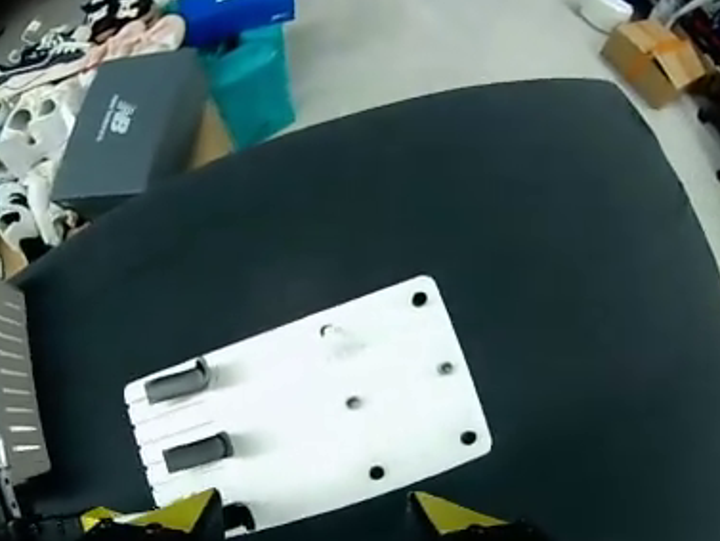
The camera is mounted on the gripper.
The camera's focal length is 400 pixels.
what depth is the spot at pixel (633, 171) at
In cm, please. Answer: About 39.9cm.
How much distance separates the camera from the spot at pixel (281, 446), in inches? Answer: Close to 11.8in.
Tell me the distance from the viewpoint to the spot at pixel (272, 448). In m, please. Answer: Depth: 0.300m.
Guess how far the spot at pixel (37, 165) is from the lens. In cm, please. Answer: It's 65.3cm away.
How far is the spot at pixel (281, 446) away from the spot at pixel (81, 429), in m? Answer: Straight line: 0.217m.
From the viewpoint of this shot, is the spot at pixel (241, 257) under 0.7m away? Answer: Yes
